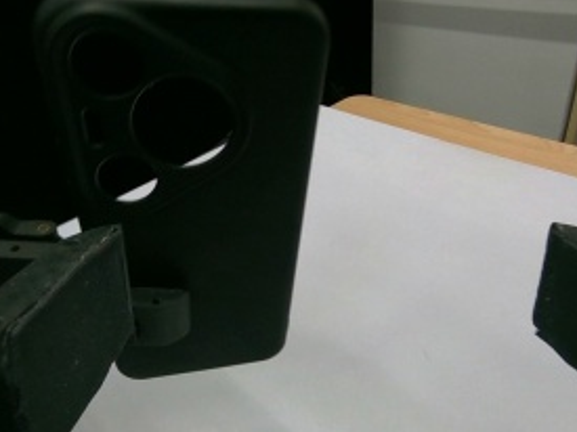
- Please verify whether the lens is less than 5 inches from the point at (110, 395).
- no
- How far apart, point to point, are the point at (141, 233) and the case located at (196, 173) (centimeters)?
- about 2.9 centimeters
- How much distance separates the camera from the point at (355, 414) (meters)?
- about 0.253 meters
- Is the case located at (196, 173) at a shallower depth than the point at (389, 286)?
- yes
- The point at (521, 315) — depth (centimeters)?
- about 29.1 centimeters
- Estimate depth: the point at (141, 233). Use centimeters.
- about 15.3 centimeters
